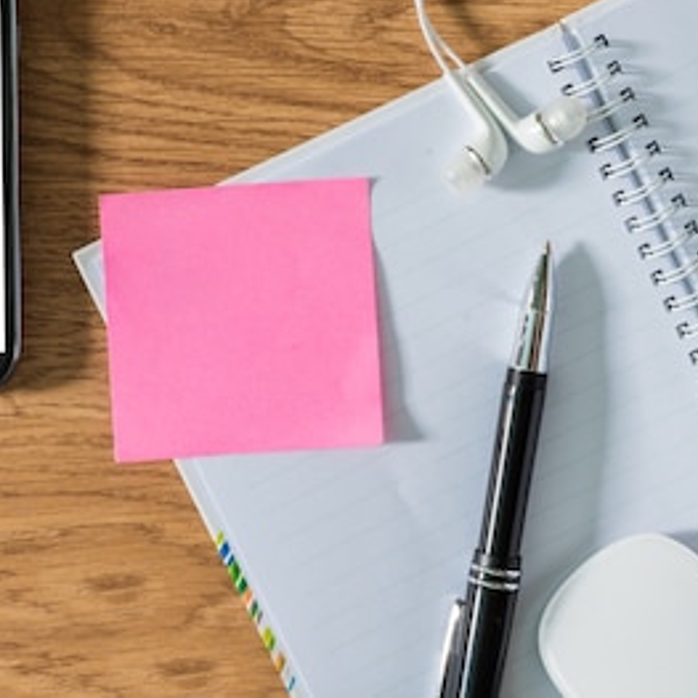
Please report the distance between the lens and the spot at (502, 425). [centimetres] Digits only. 74.2
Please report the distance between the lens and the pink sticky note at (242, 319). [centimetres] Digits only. 75.1
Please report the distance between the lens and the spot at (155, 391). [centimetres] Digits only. 74.7
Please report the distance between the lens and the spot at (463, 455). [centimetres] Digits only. 75.4
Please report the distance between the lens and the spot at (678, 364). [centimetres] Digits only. 75.7
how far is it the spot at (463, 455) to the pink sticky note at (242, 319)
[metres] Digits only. 0.075
